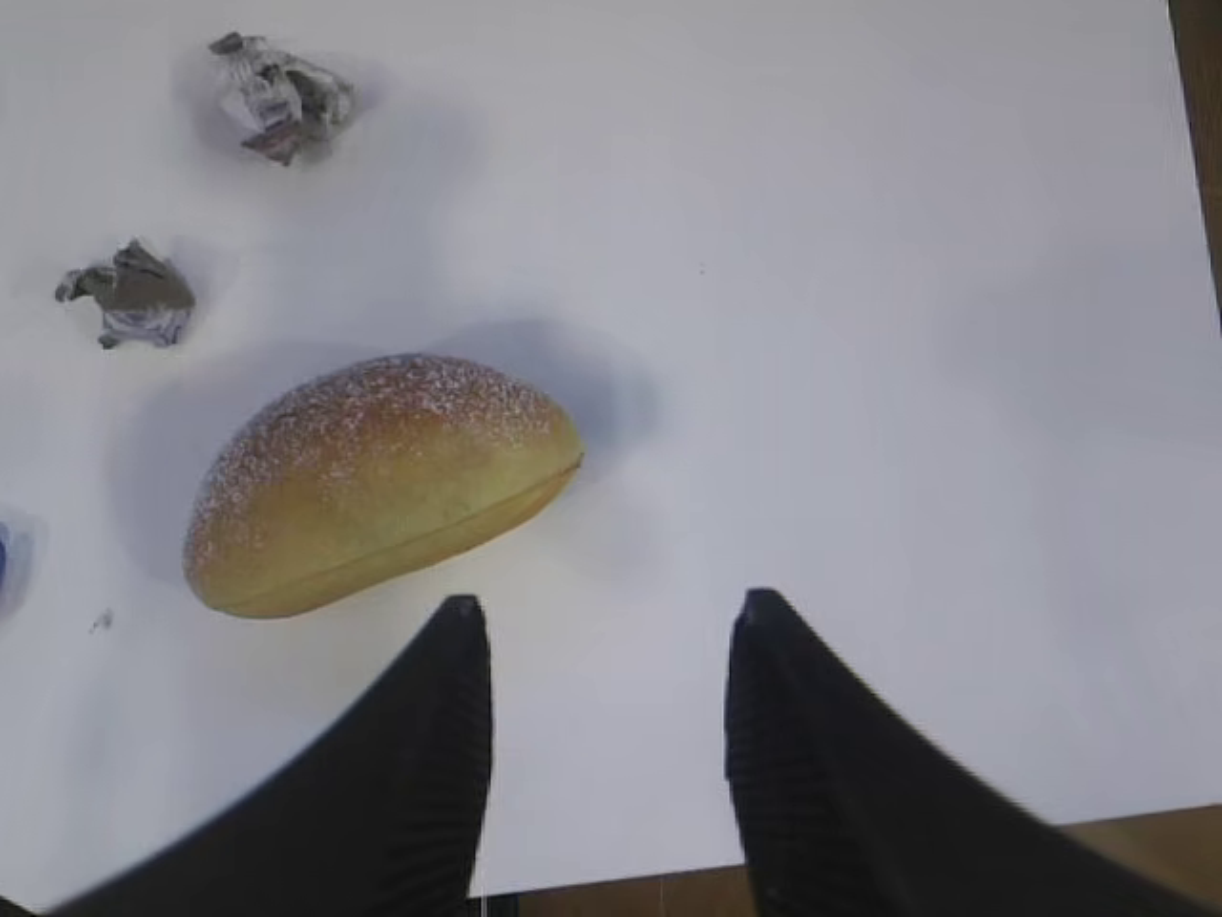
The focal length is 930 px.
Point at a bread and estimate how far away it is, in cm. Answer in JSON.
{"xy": [377, 484], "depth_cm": 25.1}
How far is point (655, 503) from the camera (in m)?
0.318
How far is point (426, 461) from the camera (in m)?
0.252
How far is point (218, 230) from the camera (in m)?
0.314
